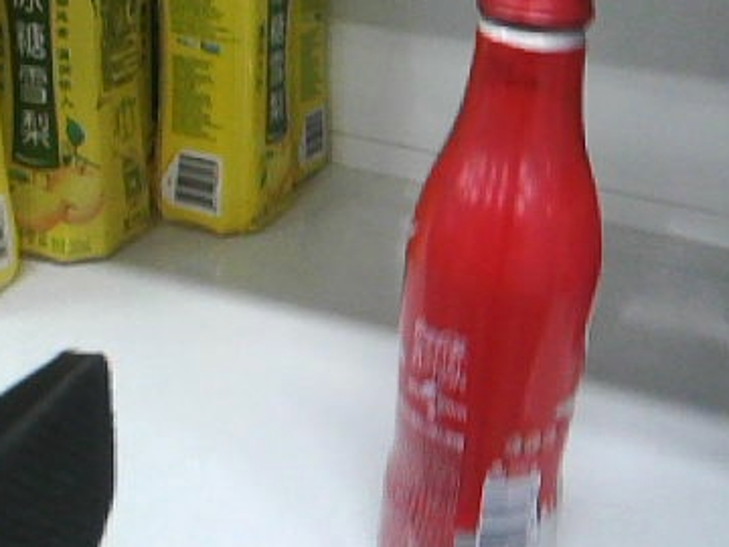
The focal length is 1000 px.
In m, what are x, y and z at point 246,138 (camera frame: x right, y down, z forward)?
(-0.057, -0.065, 0.487)

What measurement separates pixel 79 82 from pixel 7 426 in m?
0.361

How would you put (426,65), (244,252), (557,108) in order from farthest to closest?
(426,65), (244,252), (557,108)

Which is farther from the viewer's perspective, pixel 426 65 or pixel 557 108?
pixel 426 65

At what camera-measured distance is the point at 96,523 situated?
117mm

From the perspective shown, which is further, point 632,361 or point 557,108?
point 632,361

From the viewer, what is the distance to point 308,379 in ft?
1.315

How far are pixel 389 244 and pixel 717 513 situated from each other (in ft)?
0.729

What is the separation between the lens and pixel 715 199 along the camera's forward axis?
0.531 metres

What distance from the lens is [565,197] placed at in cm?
24.5

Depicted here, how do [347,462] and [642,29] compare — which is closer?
[347,462]

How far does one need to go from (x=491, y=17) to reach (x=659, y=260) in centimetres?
31.5

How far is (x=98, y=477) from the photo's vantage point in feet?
0.381

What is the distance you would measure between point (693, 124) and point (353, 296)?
0.688 ft

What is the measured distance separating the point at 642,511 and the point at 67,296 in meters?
0.253

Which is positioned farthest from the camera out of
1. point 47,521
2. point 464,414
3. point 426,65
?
point 426,65

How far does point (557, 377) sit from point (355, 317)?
0.191m

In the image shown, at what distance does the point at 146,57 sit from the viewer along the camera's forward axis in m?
0.480

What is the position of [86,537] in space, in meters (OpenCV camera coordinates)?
(-0.029, 0.028, 0.114)

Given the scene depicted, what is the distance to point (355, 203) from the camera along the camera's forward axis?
55.5cm

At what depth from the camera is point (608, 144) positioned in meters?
0.541

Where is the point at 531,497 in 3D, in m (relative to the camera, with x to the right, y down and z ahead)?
(0.045, 0.061, 0.276)

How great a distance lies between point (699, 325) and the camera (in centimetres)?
45.9
